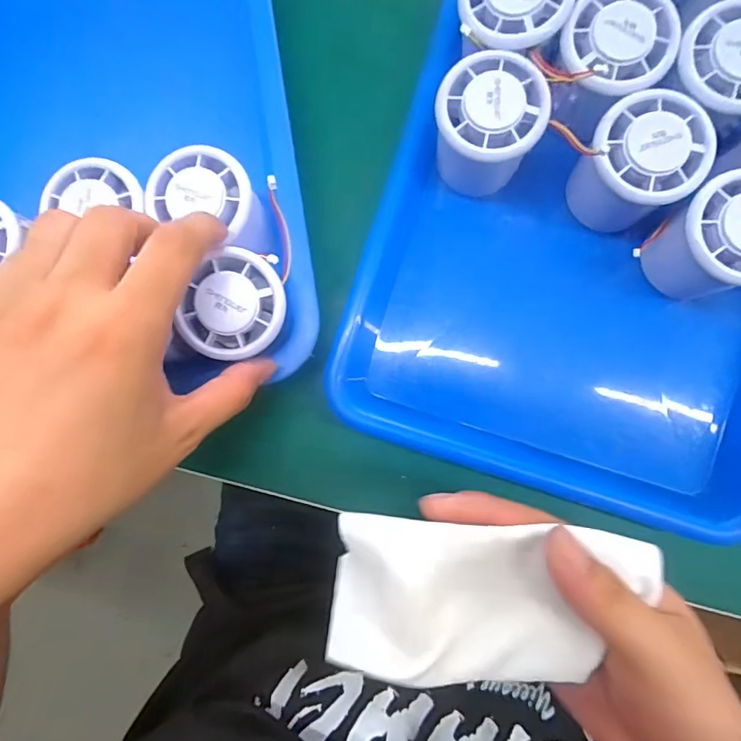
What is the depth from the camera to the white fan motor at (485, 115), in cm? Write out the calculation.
Edges: (490, 50), (490, 196)
Real size parallel to the image plane ≈ 8.0 cm
Apparent size = 196 - 50 = 146 px
Focal length ≈ 470 px
Distance = focal length × real size / apparent size = 470 × 8.0 / 146 = 25.8 cm
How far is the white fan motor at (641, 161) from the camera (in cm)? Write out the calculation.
Edges: (565, 201), (711, 122)
Real size parallel to the image plane ≈ 9.0 cm
Apparent size = √((711 - 565)² + (201 - 122)²) = 166 px
Distance = focal length × real size / apparent size = 470 × 9.0 / 166 = 25.5 cm
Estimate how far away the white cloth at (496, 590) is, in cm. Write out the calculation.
Edges: (333, 586), (656, 605)
Real size parallel to the image plane ≈ 13.7 cm
Apparent size = √((656 - 333)² + (605 - 586)²) = 324 px
Distance = focal length × real size / apparent size = 470 × 13.7 / 324 = 19.9 cm
